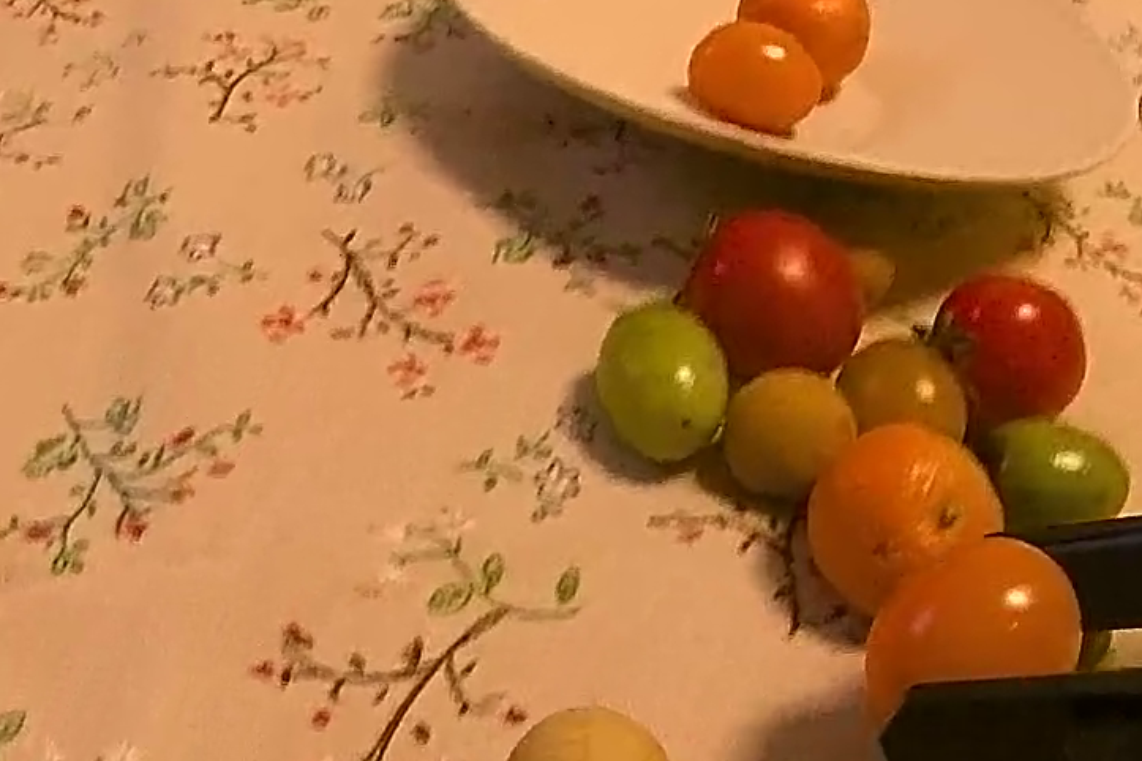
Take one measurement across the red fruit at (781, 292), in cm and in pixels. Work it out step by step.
Physical size ≈ 4.0 cm
Endpoints: (679, 302), (859, 286)
Size in the image = sqrt((859 - 679)^2 + (302 - 286)^2) = 181 px
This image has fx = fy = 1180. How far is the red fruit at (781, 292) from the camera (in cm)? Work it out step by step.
Depth = focal length * physical size / size in the image = 1180 * 4.0 / 181 = 26.1 cm
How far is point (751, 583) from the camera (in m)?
0.224
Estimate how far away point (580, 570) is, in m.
0.222
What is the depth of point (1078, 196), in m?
0.331
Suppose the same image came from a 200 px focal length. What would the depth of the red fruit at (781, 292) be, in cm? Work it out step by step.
Depth = focal length * physical size / size in the image = 200 * 4.0 / 181 = 4.4 cm
